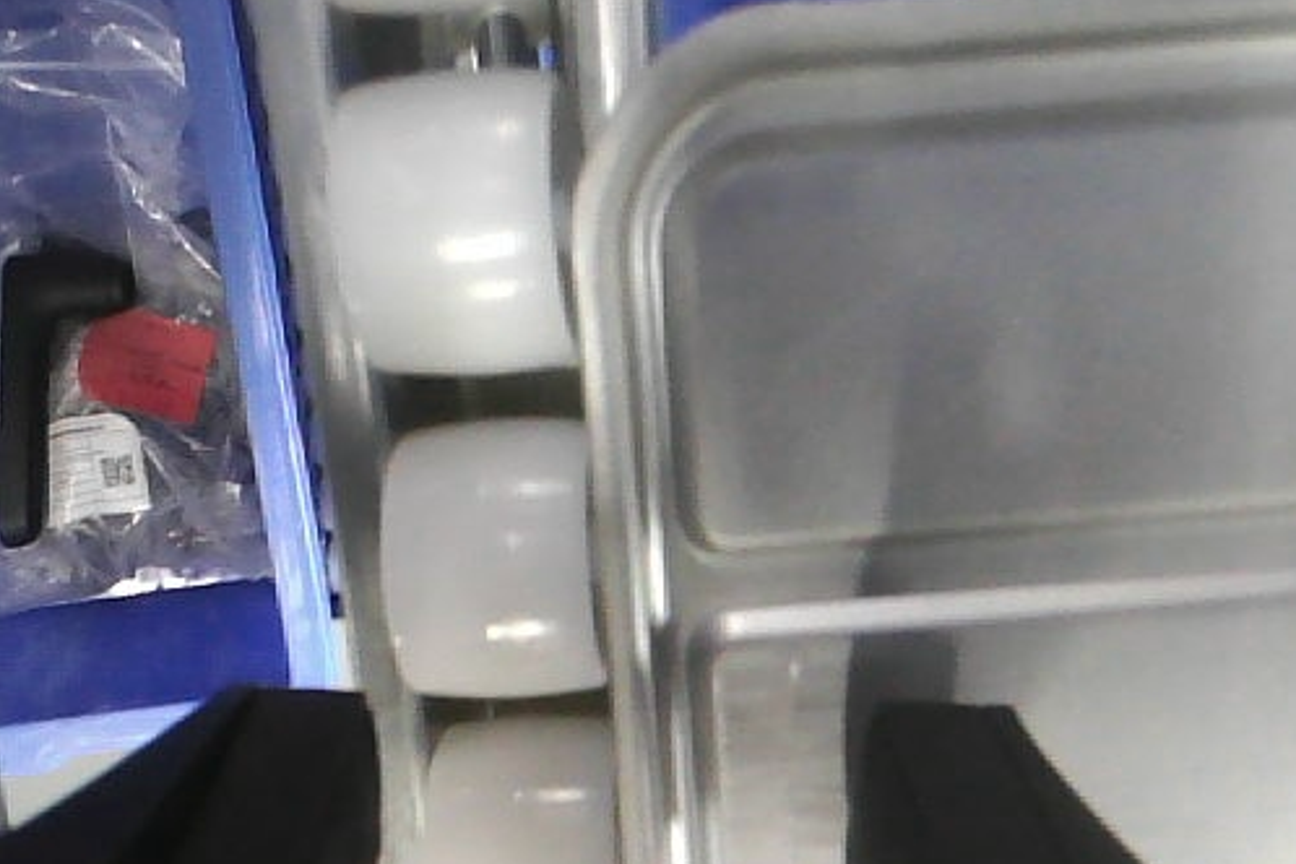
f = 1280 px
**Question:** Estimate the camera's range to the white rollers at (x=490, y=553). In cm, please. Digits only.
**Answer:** 12.3

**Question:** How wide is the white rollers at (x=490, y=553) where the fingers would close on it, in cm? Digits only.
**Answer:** 2.1

